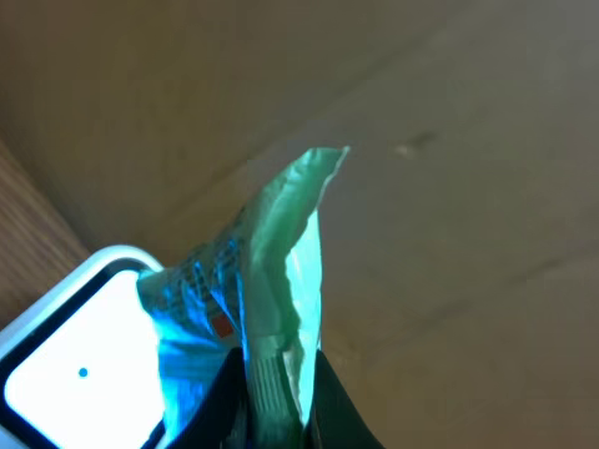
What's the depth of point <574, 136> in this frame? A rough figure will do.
About 8 inches from the camera.
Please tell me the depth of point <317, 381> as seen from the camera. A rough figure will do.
Its depth is about 3 inches.
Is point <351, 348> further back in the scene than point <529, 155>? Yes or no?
Yes
